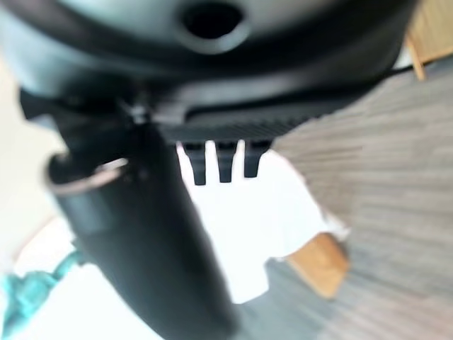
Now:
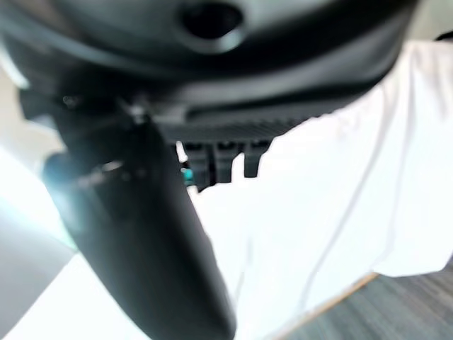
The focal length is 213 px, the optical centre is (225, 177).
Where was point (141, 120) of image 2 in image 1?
on the gripper
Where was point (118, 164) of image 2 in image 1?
moved
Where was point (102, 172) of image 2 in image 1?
moved
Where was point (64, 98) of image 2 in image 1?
on the gripper
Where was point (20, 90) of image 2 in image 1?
on the gripper
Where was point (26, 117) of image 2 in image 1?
on the gripper
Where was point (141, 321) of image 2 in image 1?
on the gripper
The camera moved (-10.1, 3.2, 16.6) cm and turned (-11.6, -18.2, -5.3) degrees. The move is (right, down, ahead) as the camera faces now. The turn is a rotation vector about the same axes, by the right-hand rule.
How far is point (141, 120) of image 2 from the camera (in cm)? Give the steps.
In image 1: it moves with the camera, so can't triangulate
Depth: about 5.9 cm
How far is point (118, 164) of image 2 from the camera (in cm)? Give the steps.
In image 1: it moved, so can't triangulate
Depth: about 5.5 cm
